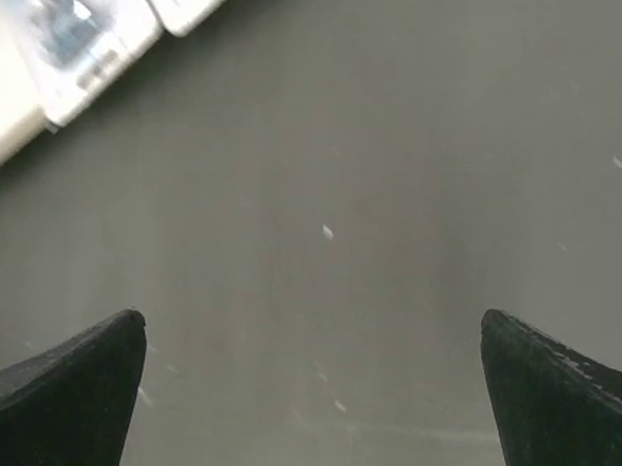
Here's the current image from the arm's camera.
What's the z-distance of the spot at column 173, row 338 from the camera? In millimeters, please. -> 397 mm
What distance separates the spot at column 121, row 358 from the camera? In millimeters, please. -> 132 mm
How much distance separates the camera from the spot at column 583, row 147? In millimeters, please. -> 299 mm
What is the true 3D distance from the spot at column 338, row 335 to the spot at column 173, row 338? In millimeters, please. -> 127 mm
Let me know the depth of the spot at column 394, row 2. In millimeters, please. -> 365 mm
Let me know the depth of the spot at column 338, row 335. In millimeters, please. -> 343 mm
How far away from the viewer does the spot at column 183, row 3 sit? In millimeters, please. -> 355 mm
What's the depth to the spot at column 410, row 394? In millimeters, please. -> 318 mm
